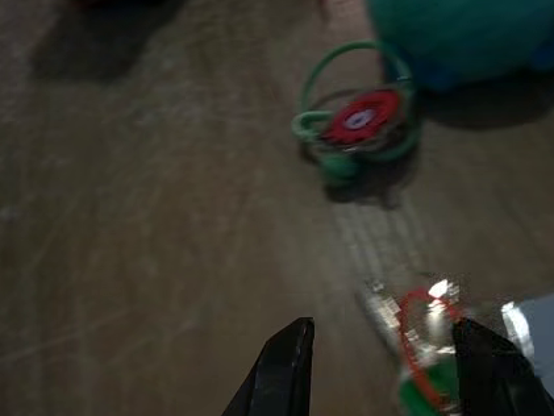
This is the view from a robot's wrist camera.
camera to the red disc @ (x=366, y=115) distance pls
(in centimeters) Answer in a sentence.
Looking through the camera, the red disc @ (x=366, y=115) is about 20.2 centimeters away.

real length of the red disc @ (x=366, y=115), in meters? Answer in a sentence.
The actual length of the red disc @ (x=366, y=115) is close to 0.031 meters.

